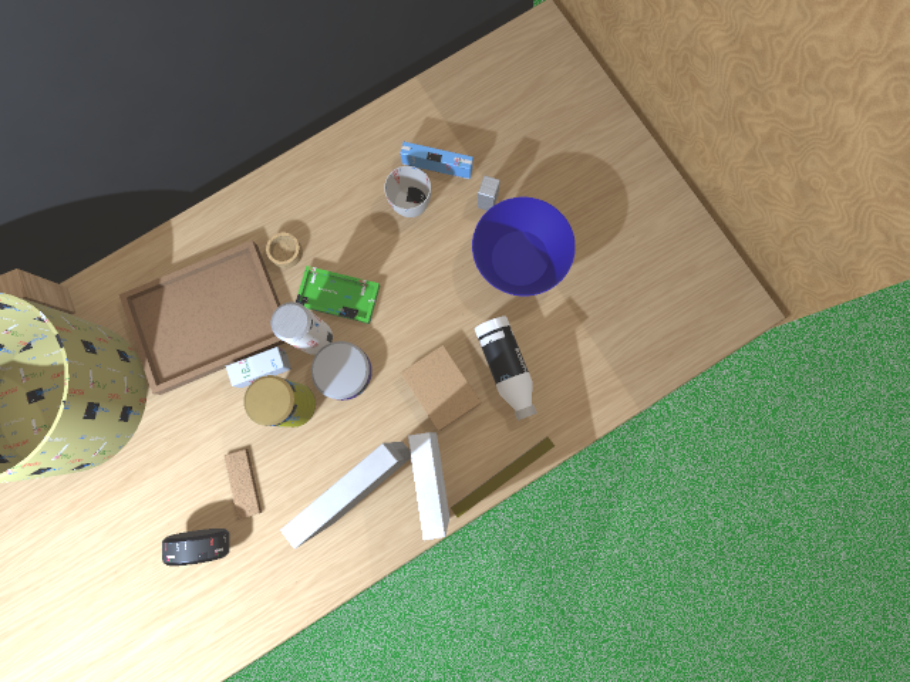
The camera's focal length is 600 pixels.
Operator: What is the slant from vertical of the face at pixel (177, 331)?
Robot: 90 degrees.
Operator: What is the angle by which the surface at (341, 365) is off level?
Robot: 0 degrees.
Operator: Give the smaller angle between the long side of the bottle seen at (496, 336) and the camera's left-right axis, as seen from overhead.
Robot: 69 degrees.
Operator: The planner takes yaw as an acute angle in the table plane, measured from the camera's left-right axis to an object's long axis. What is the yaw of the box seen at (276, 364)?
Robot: 21 degrees.
